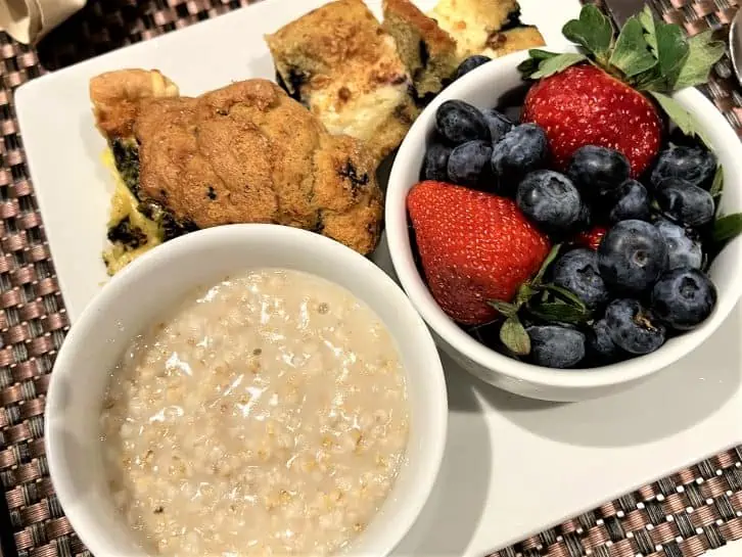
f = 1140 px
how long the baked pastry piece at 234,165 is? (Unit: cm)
About 6.9 centimetres, I think.
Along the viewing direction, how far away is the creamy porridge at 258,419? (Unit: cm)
27.3 centimetres, roughly.
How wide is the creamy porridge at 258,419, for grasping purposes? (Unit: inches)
Just about 3.0 inches.
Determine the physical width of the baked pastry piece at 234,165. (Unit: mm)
37 millimetres, roughly.
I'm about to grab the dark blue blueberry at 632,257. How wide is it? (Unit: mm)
Around 16 millimetres, I'd say.
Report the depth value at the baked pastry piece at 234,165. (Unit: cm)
Somewhere near 28.2 centimetres.
